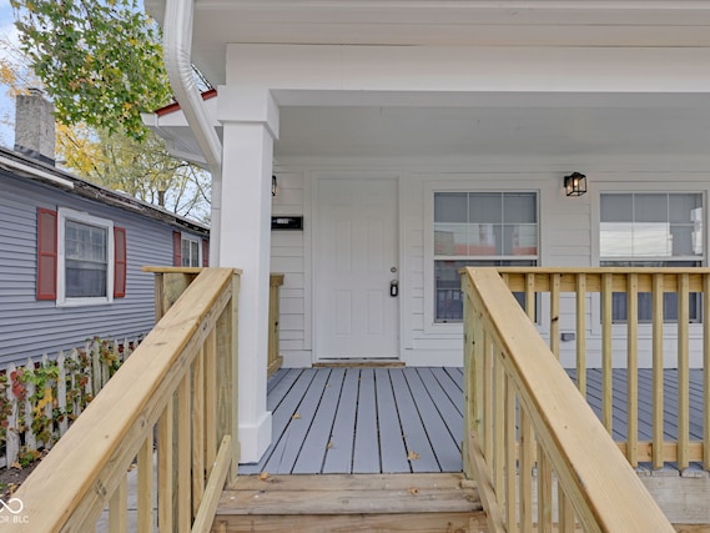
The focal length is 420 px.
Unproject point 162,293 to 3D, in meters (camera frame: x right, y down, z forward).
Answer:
(-0.78, 0.11, 1.72)

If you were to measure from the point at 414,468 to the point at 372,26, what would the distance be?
212 cm

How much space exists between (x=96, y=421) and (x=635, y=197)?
4757mm

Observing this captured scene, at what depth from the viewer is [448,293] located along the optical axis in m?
4.18

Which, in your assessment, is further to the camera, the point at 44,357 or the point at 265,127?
the point at 44,357

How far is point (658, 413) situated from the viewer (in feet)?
5.87

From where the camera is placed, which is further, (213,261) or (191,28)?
(213,261)

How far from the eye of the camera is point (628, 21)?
1951mm

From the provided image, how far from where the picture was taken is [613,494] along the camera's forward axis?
870mm

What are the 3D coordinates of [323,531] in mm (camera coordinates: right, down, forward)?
(-123, 1059, 1669)

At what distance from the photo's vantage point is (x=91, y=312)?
6.50 metres

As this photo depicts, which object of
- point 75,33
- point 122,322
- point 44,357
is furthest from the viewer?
point 122,322

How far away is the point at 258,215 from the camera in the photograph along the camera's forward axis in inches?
85.2

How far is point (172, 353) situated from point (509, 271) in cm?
133

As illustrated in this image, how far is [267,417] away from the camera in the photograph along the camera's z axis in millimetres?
2211

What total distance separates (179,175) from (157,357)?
1403 centimetres

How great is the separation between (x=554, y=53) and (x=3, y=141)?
533 inches

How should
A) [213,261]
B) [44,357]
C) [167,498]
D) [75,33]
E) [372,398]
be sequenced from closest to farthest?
[167,498] → [213,261] → [372,398] → [44,357] → [75,33]

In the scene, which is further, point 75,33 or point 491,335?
point 75,33

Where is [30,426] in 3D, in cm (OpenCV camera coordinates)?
(-256, 127, 339)

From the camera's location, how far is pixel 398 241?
415 cm

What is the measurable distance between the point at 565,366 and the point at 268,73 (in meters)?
3.73

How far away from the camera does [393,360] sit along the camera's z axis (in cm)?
414
